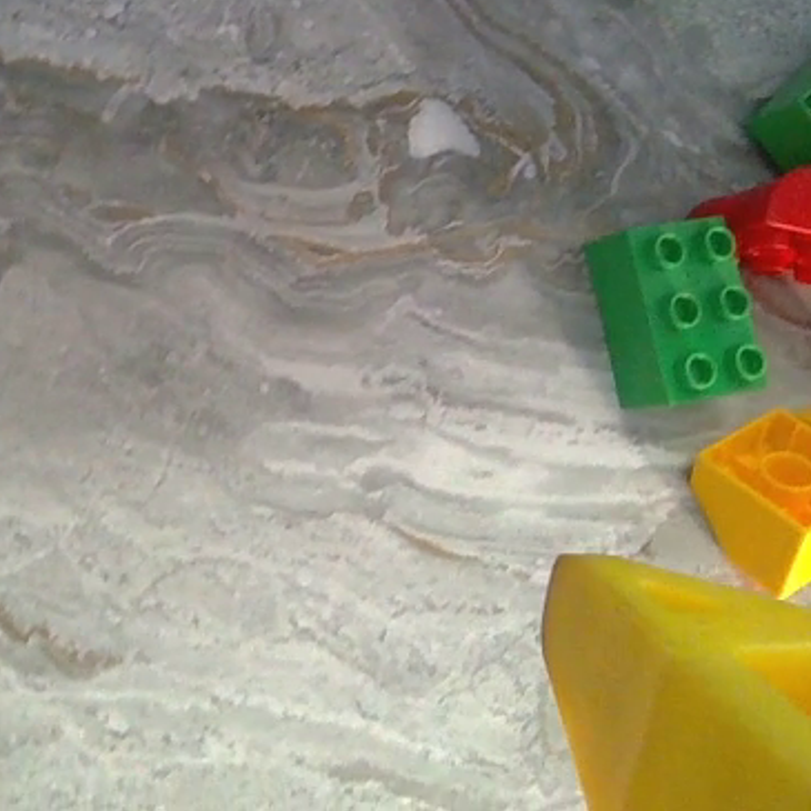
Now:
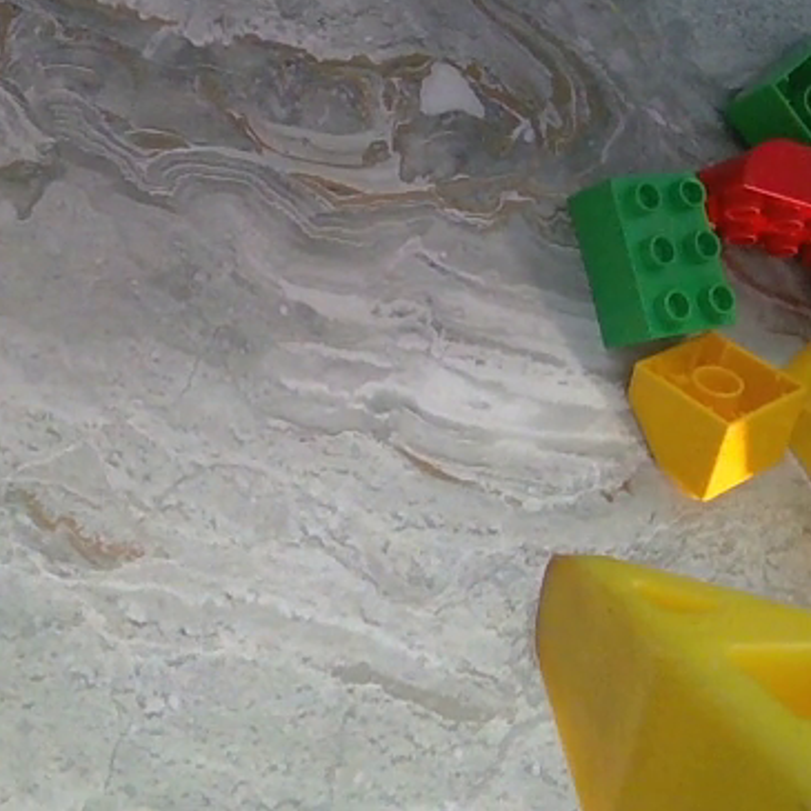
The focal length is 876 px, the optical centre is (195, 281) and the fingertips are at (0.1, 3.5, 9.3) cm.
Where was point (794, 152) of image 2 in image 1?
out of view
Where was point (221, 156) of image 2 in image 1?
[191, 224]
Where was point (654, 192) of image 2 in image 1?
[676, 245]
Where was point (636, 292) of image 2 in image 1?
[654, 354]
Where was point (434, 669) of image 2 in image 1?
[438, 762]
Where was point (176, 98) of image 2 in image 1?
[140, 164]
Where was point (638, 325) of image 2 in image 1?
[658, 391]
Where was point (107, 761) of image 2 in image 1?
out of view
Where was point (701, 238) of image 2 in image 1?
[728, 295]
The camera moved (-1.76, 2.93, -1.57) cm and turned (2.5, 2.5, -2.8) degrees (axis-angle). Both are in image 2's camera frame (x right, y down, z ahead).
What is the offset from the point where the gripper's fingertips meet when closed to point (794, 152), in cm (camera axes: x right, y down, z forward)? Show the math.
Match in image 1: out of view, so can't triangulate
Estimated depth ≈ 25.5 cm
Right of the camera ≈ 17.7 cm
Down from the camera ≈ -3.8 cm
Offset = (right, down, depth) − fingertips = (17.7, -3.8, 25.5) − (0.1, 3.5, 9.3) = (17.6, -7.3, 16.2) cm
Would the fingertips close on that exact spot? no
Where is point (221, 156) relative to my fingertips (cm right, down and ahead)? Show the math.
Match in image 1: (191, 224)
Lens distortion: small
Corrected for the turn = (191, 224) rotated by (-2.5, -2.5, 2.8) degrees = (155, 261)
Parallax in y = 261 − 156 = 105 px
Pixels from centre = 261 − 281 = -20 px
Depth = (focal length × move down − pixels from centre × move ahead) ÷ parallax = (876 × 2.93 − (-20) × (-1.57)) ÷ 105 = (2566.68 − 31.4) ÷ 105 = 2535.28 ÷ 105 = 24.1 cm
Right of the camera = (x − centre x) × depth ÷ focal length = (221 − 195) × 24.1 ÷ 876 = 0.7 cm
Down from the camera = (y − centre y) × depth ÷ focal length = (156 − 281) × 24.1 ÷ 876 = -3.4 cm
Offset = (right, down, depth) − fingertips = (0.7, -3.4, 24.1) − (0.1, 3.5, 9.3) = (0.6, -6.9, 14.8) cm
Would the fingertips close on that exact spot? no
